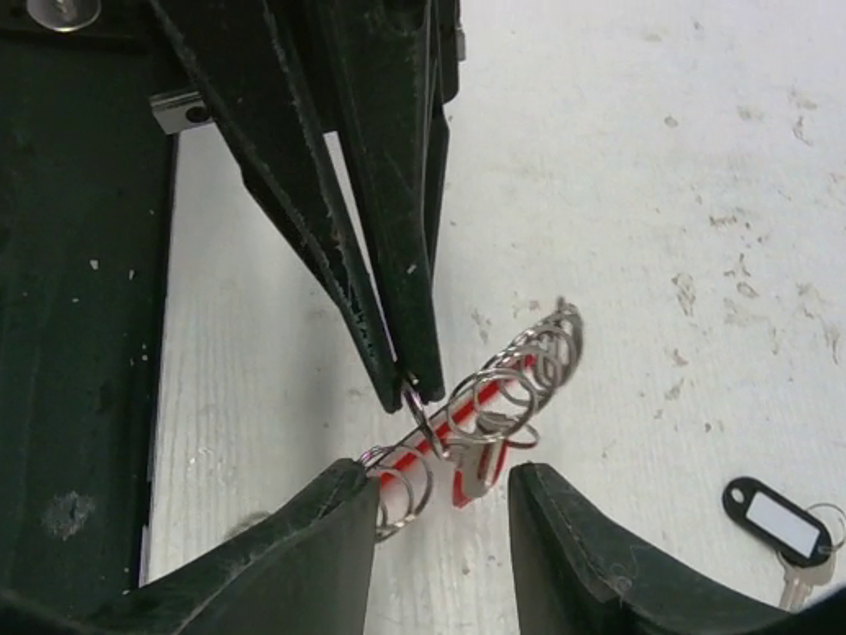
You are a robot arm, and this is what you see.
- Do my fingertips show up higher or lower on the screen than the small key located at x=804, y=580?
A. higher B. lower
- A
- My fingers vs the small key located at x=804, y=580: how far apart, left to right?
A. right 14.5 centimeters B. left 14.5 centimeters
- A
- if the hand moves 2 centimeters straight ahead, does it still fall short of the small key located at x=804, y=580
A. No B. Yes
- B
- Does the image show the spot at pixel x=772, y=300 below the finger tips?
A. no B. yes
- A
